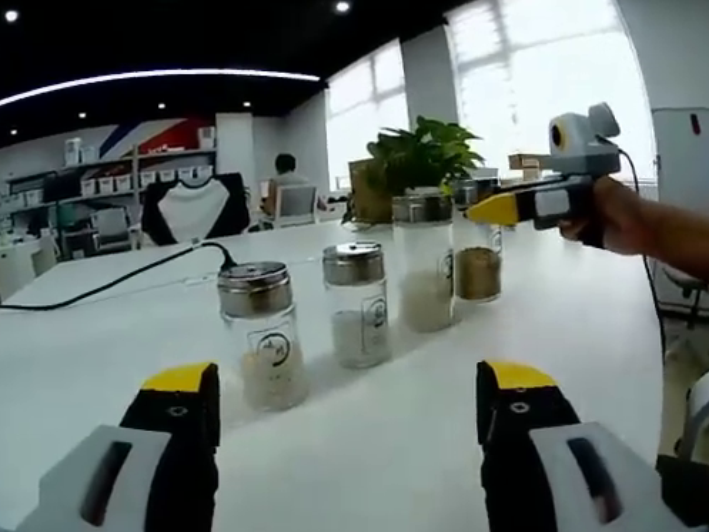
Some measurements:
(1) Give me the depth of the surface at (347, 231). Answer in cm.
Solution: 97.3
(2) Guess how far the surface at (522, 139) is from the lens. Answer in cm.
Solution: 197.4
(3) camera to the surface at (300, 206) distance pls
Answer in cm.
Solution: 273.3
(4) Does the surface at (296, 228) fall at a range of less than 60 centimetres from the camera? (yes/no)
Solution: no
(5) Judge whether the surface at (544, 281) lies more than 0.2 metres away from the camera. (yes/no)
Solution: yes
